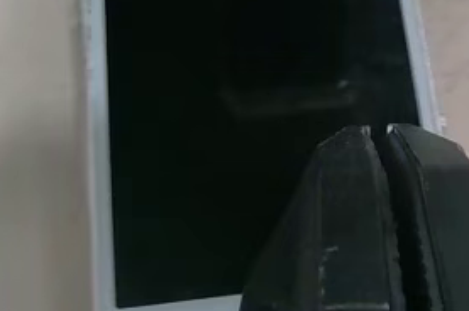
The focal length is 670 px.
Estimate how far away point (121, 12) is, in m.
0.11
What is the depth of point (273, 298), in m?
0.06
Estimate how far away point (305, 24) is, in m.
0.11
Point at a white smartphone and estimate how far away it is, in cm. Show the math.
Position in the image: (256, 29)
Edge pixels: (88, 84), (426, 69)
Apparent size = sqrt((426 - 88)^2 + (84 - 69)^2) = 338 px
Actual size: about 5.3 cm
Distance from the camera = focal length * actual size / apparent size = 670 * 5.3 / 338 = 10.5 cm
